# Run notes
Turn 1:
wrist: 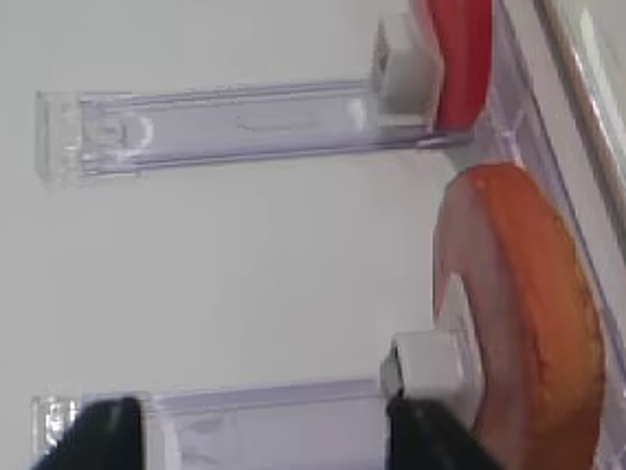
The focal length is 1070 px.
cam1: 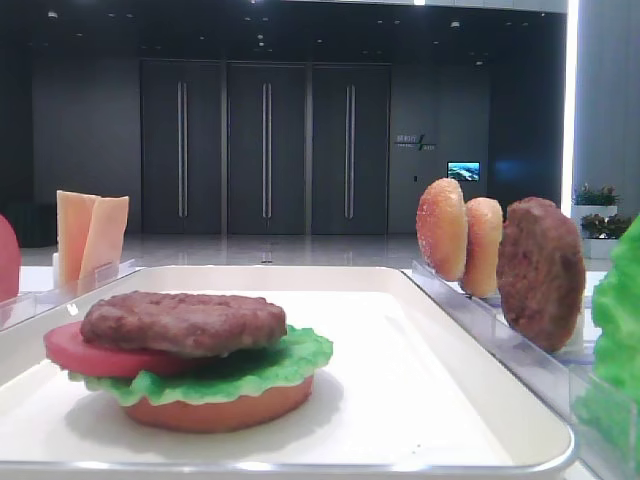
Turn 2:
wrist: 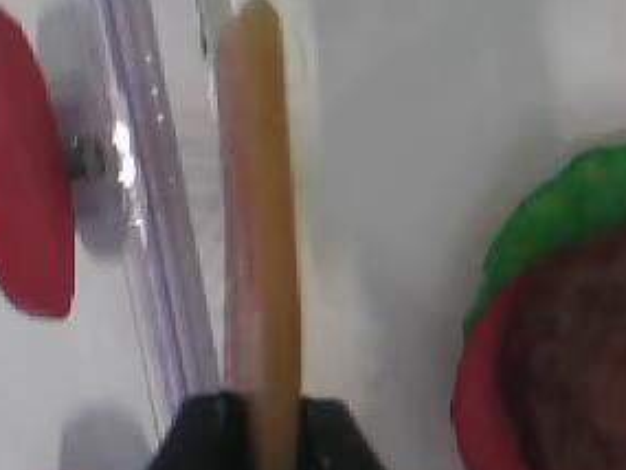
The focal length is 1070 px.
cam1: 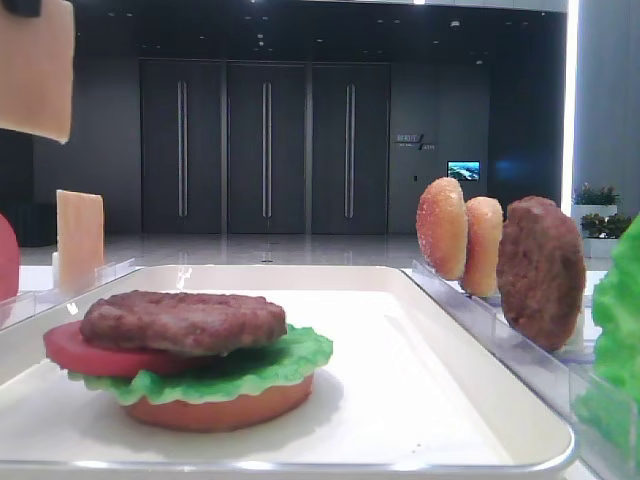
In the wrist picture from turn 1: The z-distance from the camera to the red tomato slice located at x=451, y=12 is 35.8 cm.
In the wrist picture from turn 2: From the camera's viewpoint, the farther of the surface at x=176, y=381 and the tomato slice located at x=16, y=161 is the surface at x=176, y=381.
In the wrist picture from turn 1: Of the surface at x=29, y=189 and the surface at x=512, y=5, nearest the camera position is the surface at x=29, y=189.
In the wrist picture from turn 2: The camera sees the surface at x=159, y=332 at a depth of 32.0 cm.
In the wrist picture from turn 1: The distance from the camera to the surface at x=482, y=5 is 34.8 cm.
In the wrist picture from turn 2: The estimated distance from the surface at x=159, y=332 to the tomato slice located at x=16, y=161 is 8.9 cm.
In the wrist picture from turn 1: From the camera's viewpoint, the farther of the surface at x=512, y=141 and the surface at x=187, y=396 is the surface at x=512, y=141.
